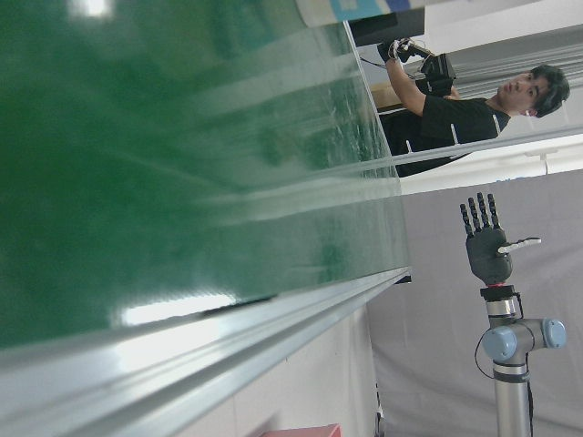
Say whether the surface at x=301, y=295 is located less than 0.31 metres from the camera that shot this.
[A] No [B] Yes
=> B
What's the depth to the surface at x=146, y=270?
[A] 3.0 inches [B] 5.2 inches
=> A
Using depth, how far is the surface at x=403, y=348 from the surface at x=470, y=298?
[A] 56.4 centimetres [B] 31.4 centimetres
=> B
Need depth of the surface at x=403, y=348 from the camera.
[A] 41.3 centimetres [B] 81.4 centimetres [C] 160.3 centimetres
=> C
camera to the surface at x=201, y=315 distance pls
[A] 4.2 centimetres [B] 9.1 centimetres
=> B
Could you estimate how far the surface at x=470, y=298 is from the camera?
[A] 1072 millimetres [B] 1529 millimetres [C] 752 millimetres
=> B
